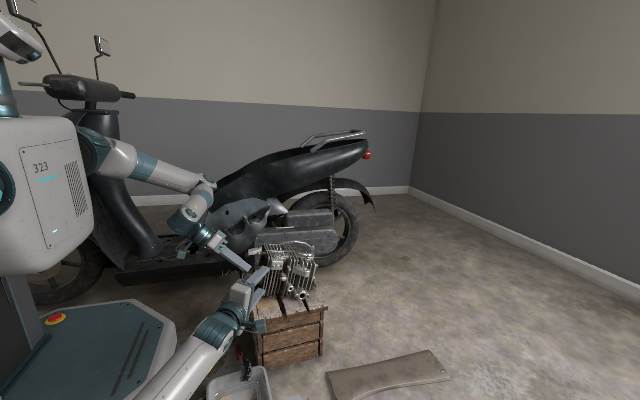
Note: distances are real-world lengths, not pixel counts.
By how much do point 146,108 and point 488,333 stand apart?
2955mm

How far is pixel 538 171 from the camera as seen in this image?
6.428 ft

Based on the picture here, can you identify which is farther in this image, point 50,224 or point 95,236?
point 95,236

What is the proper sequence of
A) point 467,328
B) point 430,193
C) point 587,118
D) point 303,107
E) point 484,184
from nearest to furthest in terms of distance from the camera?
point 467,328, point 587,118, point 484,184, point 303,107, point 430,193

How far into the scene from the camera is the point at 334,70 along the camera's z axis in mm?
2753

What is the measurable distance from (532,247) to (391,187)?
161.1 centimetres

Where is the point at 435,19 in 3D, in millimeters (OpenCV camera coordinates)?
(1235, -1929, 2866)

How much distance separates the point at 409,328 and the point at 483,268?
34.22 inches

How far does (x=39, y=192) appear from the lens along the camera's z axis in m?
0.518

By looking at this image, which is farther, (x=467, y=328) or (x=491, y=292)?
(x=491, y=292)

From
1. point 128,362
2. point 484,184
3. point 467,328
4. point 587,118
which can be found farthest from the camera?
point 484,184

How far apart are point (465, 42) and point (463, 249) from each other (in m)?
1.934

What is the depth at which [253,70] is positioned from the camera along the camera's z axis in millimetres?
2538

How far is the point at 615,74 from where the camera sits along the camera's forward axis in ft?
5.055

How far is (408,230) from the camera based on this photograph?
7.622ft

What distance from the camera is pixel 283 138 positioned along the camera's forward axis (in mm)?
2812

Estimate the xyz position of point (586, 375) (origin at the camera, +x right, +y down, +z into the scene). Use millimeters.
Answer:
(1040, 685, 1046)

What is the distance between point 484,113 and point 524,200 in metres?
0.829

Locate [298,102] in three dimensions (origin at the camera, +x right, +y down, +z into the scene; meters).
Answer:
(-0.220, -0.998, 2.746)

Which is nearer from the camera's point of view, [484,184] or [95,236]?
[95,236]

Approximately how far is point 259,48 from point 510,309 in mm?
2749

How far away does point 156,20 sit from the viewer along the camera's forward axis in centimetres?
222.0

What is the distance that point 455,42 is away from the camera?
2626mm
